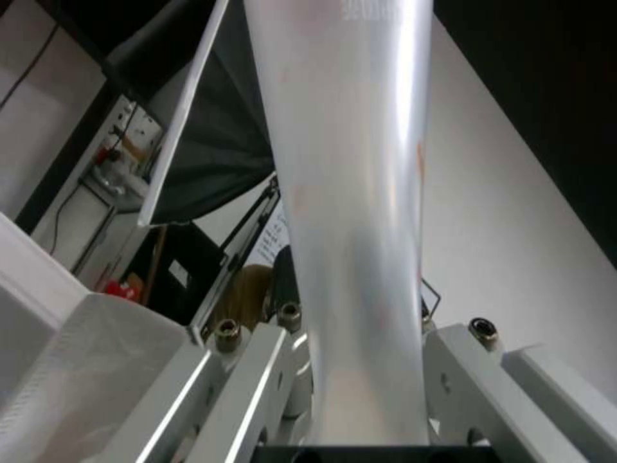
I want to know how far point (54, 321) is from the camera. Looks like 24 cm.
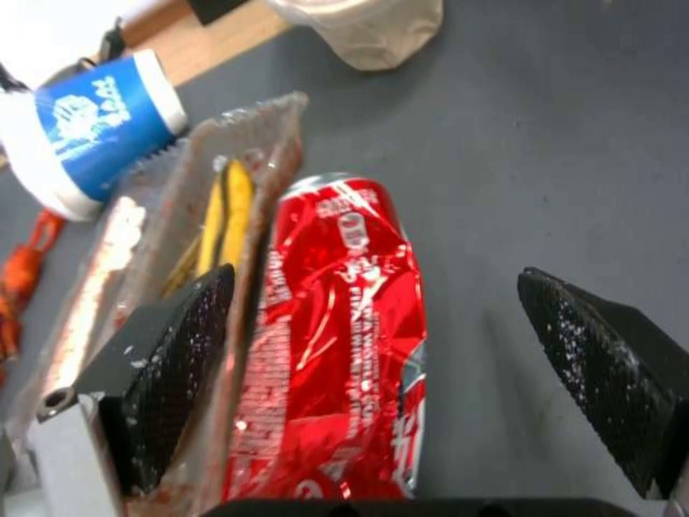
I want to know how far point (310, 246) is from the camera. Looks like 15 cm.
